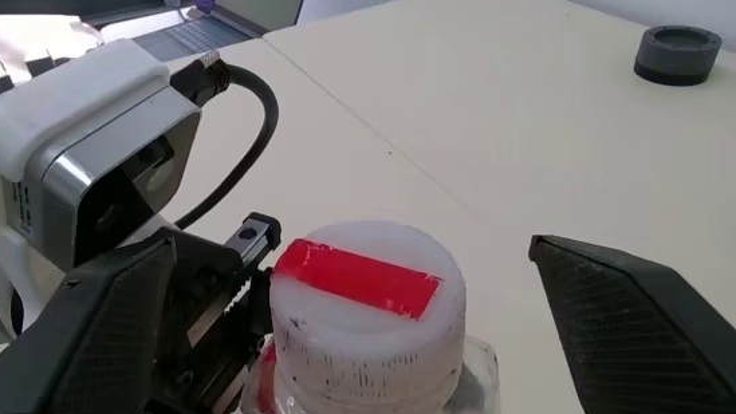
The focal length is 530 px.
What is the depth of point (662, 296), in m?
0.070
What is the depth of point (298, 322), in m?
0.100
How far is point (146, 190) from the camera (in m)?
0.135
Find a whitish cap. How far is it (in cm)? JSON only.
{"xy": [365, 298], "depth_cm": 10.0}
